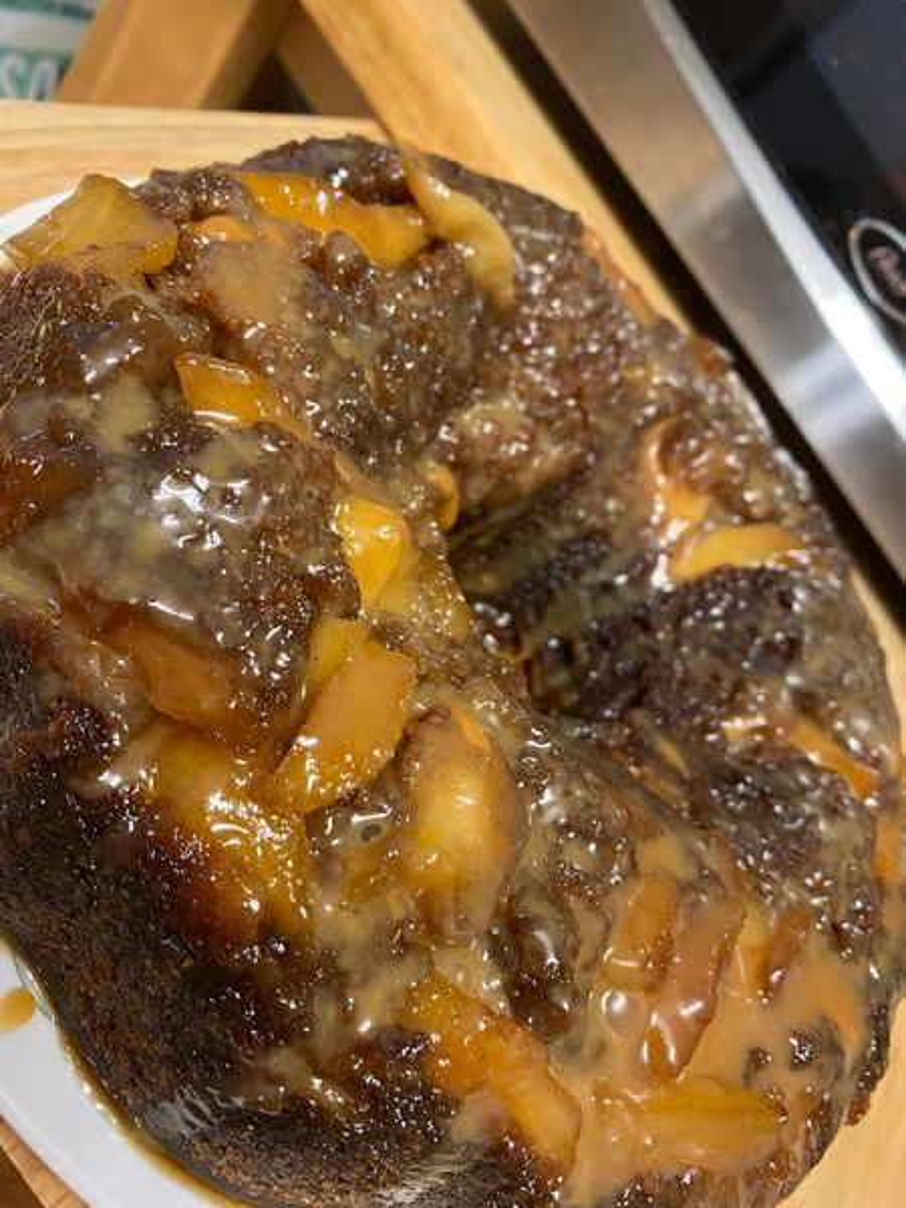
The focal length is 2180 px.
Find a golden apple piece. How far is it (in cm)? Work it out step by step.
Position in the image: (458, 824)
Edge pixels: (456, 705), (460, 937)
Apparent span = √((460 − 456)² + (937 − 705)²) = 232 px
True span ≈ 4.8 cm
Depth = focal length × true span ÷ apparent span = 2180 × 4.8 ÷ 232 = 45.1 cm
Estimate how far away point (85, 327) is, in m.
0.454
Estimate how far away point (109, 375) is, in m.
0.449
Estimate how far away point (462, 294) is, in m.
0.563
